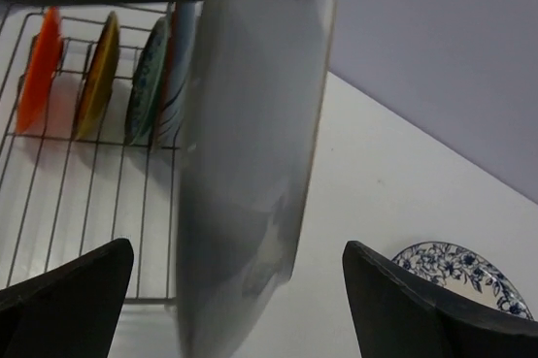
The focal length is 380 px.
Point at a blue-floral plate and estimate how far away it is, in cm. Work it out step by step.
Position in the image: (446, 264)
Edge pixels: (408, 247), (522, 298)
Apparent size = sqrt((522 - 408)**2 + (298 - 247)**2) = 125 px
Physical size ~ 16.0 cm
Distance from the camera = focal length * physical size / apparent size = 380 * 16.0 / 125 = 48.6 cm
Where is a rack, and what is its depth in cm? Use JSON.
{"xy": [24, 203], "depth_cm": 42.3}
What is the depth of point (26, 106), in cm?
40.0
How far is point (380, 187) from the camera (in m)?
0.548
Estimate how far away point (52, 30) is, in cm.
40.0
